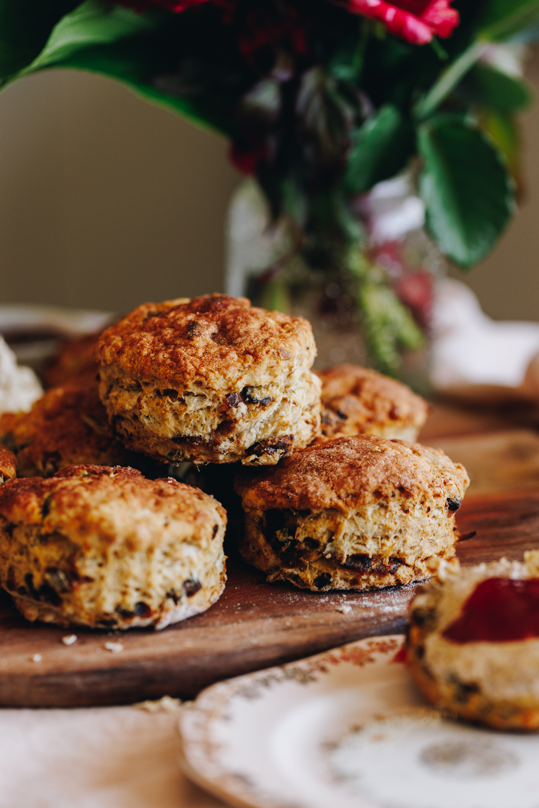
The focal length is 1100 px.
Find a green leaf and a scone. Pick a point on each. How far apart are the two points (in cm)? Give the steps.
Green leaf: pixel (463, 189), depth ≈ 45.2 cm
Scone: pixel (352, 513), depth ≈ 30.6 cm
Gap across the image ≈ 13.1 cm
Depth gap = 45.2 - 30.6 = 14.6 cm
Straight-line distance = √(gap across the image² + depth gap²) = √(13.1² + 14.6²) = 19.6 cm
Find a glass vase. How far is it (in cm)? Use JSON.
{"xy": [348, 285], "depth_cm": 52.0}
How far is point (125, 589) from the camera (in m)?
0.284
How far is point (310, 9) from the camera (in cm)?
42.7
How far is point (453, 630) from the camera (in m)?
0.261
